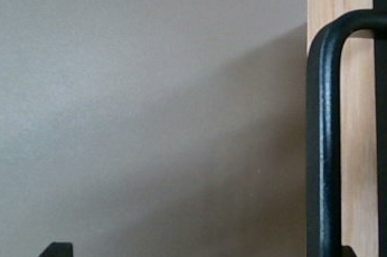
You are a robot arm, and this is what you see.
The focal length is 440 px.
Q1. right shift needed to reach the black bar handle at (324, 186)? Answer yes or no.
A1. yes

